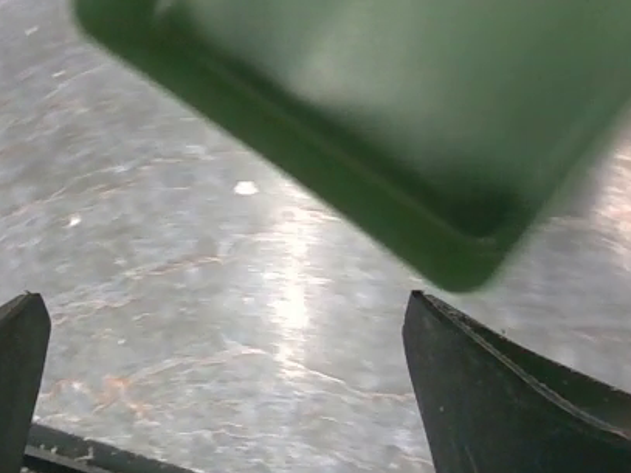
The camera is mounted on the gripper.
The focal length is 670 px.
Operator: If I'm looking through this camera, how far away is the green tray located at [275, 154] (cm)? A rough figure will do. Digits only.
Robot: 25
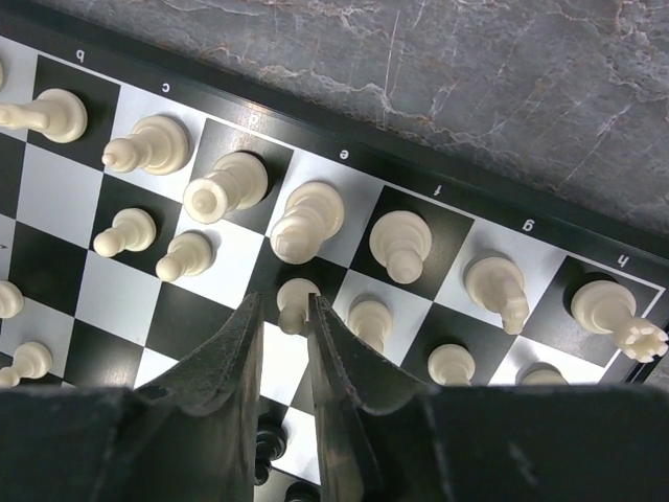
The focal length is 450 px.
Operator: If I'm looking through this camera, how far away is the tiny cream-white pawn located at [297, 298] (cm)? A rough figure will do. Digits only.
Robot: 16
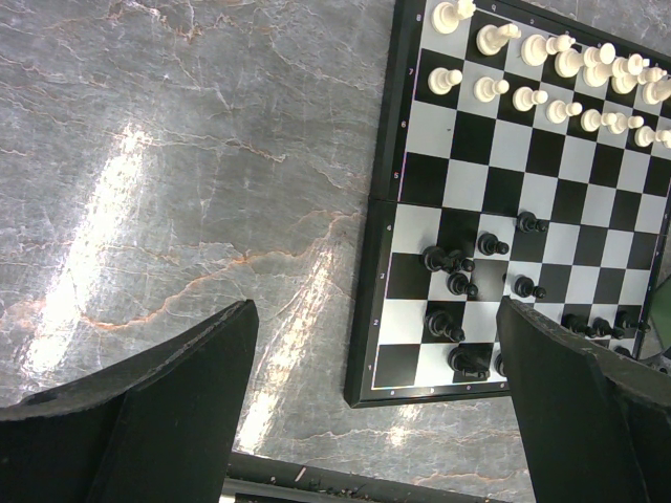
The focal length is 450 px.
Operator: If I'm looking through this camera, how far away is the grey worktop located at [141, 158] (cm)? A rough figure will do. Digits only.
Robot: 26
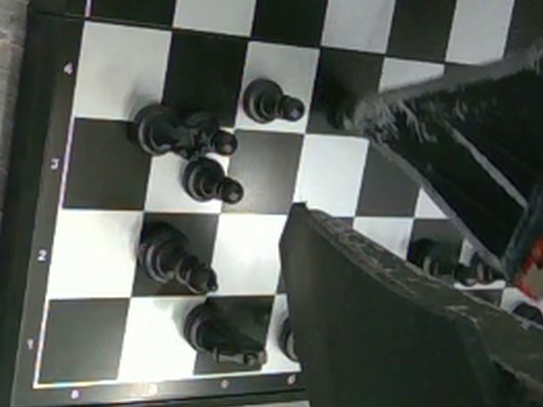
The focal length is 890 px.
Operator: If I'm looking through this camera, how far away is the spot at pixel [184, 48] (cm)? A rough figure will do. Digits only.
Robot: 31
